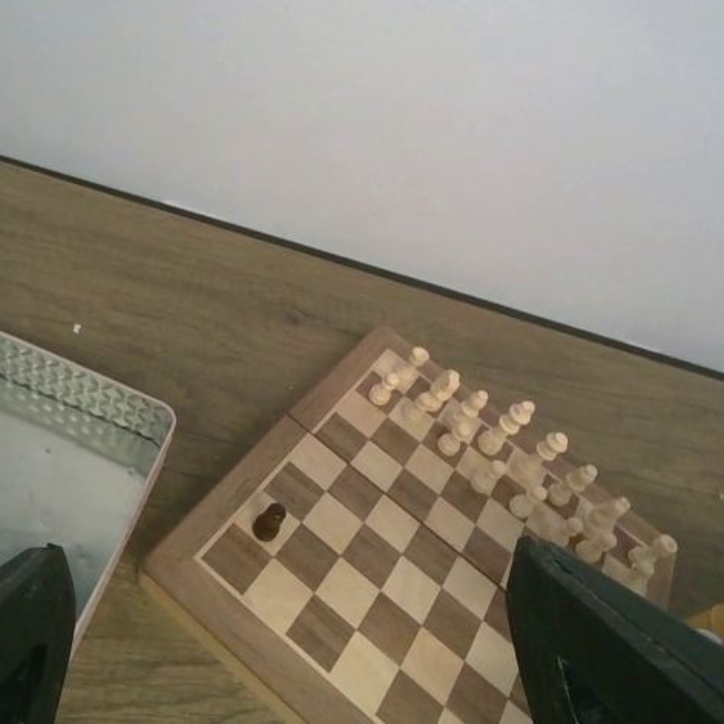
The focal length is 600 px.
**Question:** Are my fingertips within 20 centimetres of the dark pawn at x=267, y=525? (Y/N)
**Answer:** N

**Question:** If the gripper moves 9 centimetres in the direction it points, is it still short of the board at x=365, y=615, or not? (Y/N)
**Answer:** Y

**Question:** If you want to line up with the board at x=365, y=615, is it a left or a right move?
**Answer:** right

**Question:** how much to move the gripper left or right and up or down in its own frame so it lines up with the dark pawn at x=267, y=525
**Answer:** left: 1.3 centimetres; down: 16.0 centimetres

